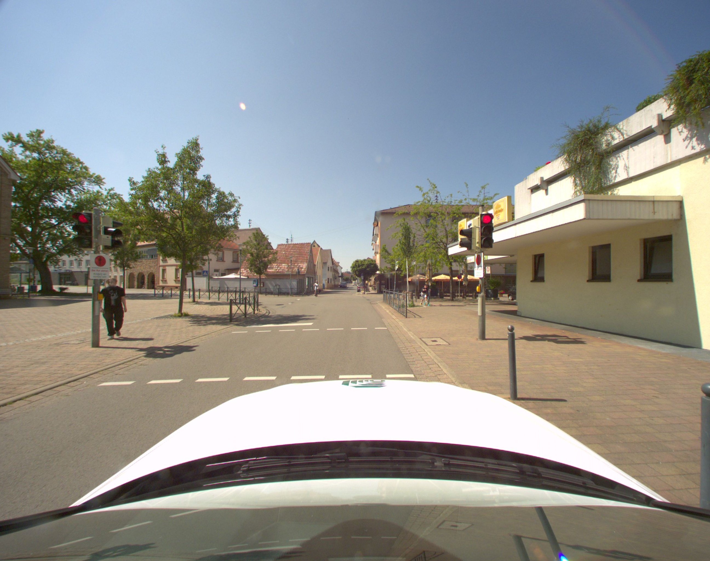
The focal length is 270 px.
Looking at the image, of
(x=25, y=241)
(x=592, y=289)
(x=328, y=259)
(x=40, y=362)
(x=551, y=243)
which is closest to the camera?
(x=40, y=362)

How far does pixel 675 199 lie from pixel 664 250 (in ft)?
3.71

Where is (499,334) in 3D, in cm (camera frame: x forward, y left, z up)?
(692, -363, -142)

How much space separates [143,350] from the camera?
240 inches

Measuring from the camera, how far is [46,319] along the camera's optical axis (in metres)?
10.8

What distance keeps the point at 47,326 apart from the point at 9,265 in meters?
21.5

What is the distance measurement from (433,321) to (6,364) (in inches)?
399

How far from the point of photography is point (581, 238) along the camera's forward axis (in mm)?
7903

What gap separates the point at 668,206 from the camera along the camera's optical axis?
5611 mm

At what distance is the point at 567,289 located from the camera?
8.41 metres

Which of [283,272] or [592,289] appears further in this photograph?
[283,272]

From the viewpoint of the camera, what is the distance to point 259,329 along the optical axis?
351 inches

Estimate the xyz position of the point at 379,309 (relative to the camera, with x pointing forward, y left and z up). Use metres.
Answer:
(15.07, -1.11, -1.72)

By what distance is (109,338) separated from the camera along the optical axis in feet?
23.4

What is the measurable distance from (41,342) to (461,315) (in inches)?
505

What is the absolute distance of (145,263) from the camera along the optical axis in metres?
45.0

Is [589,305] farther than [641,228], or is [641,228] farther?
[589,305]

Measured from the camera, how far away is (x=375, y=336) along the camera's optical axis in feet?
23.3

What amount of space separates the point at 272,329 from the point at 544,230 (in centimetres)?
841

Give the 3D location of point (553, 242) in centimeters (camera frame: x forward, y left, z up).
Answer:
(897, -655, 121)

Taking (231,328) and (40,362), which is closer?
(40,362)

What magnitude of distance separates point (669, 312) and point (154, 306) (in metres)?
23.3

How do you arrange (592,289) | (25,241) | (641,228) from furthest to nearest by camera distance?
(25,241) > (592,289) > (641,228)
